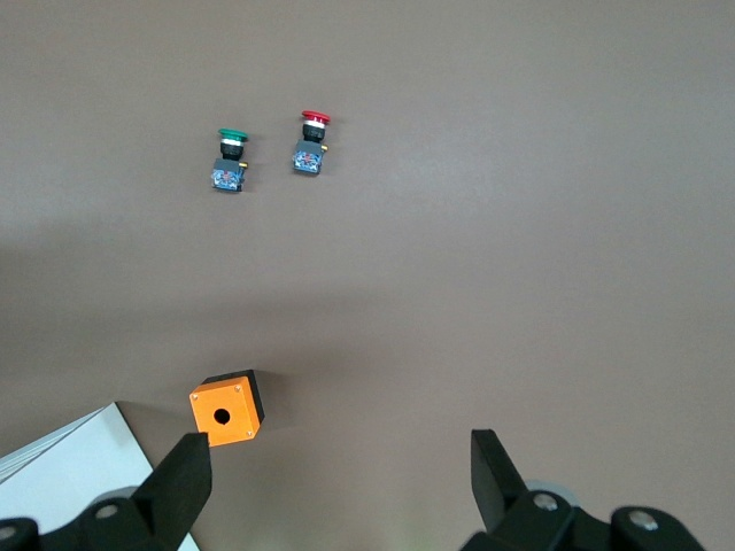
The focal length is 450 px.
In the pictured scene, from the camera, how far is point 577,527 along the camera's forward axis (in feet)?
0.327

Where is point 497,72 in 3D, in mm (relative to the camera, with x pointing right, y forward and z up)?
(173, 599, 277)

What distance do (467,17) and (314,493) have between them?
715 mm

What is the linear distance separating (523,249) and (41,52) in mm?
710

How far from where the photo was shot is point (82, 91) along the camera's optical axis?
23.61 inches

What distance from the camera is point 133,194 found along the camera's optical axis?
617 millimetres

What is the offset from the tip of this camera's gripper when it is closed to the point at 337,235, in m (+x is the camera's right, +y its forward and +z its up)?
(-0.036, 0.462, 0.118)

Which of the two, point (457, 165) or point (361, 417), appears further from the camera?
point (361, 417)

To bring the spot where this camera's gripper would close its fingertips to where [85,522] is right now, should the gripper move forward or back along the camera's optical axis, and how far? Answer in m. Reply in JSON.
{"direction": "back", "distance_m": 0.063}

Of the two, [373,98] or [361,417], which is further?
[361,417]

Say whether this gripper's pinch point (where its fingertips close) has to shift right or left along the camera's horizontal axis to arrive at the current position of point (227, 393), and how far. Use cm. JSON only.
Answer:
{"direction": "left", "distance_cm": 17.8}

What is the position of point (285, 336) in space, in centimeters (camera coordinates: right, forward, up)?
(-12.3, 64.3, -8.6)

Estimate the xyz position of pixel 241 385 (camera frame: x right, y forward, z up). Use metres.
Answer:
(-0.171, 0.590, -0.144)

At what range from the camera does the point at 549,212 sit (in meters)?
0.622

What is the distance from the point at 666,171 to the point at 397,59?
1.329 feet

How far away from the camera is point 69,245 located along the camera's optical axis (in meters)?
0.624

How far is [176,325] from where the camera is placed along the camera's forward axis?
0.639m

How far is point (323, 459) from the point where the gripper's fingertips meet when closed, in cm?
55.0

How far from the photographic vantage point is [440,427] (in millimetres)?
661

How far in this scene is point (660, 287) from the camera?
25.01 inches

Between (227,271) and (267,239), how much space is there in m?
0.073

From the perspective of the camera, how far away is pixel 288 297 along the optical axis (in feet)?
2.086

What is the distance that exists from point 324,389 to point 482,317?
254 millimetres

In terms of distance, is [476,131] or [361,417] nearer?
[476,131]

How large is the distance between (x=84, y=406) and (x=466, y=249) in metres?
0.606
